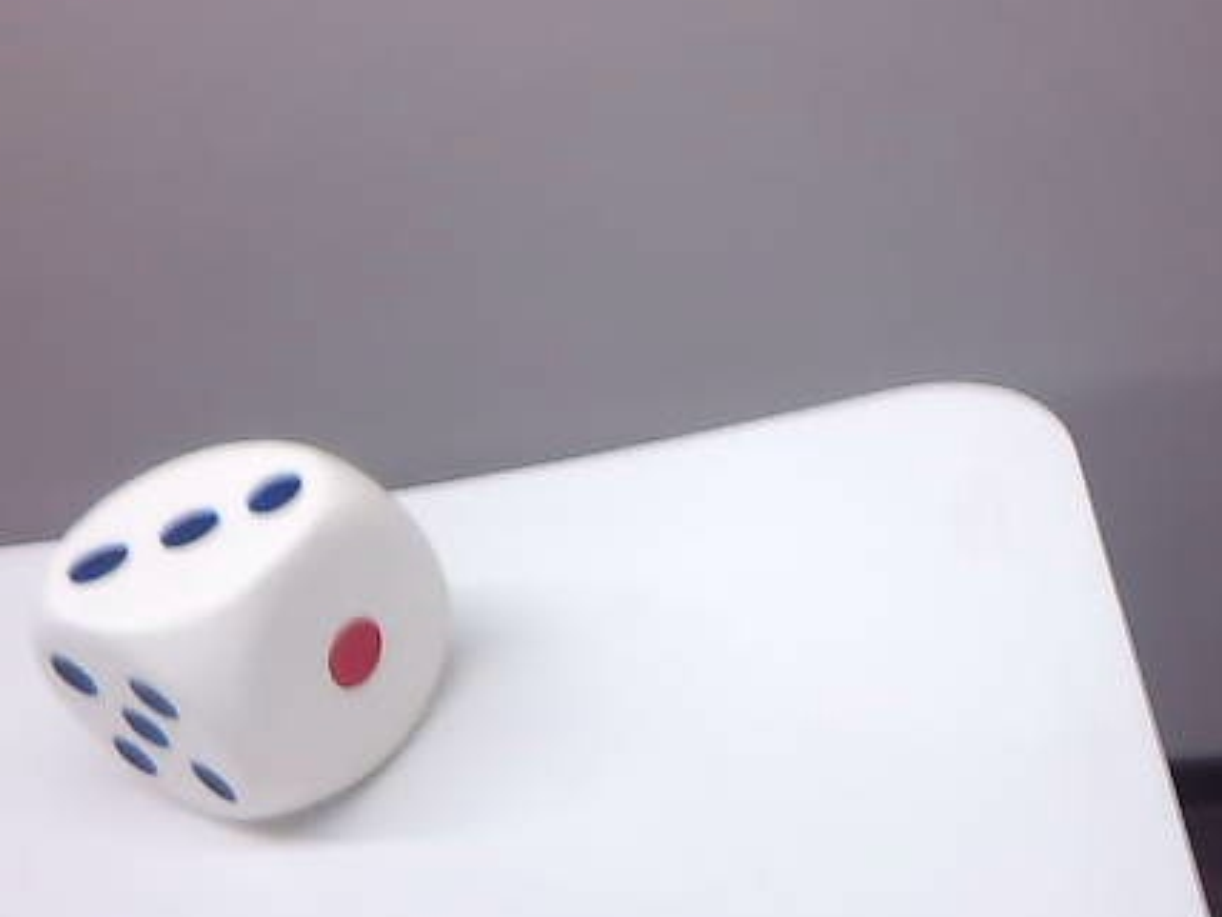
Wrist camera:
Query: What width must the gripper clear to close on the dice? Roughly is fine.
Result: 4 in
